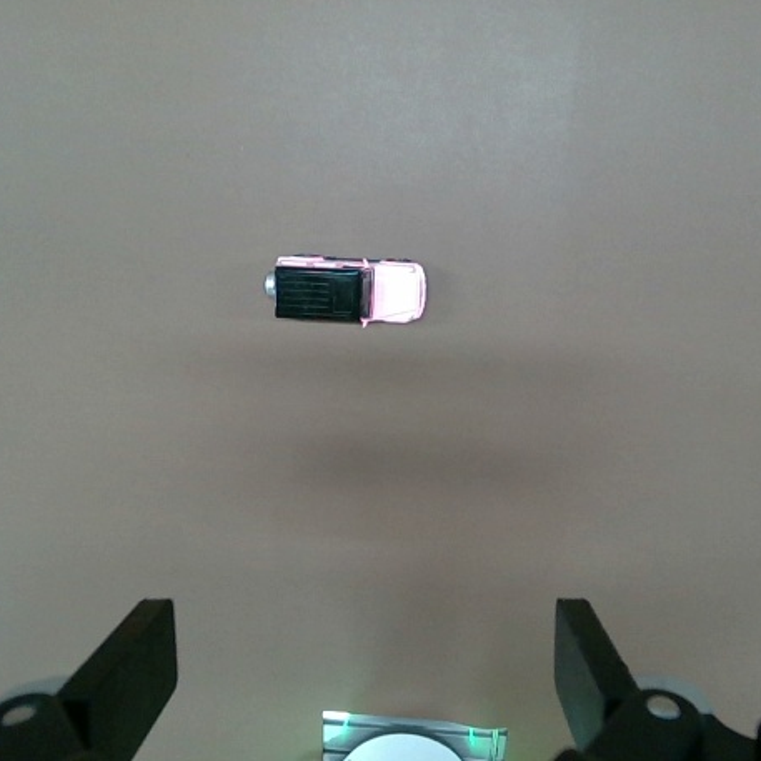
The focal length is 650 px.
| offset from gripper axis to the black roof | left by 7.0 cm and up by 9.1 cm |
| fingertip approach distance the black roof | 36.7 cm |
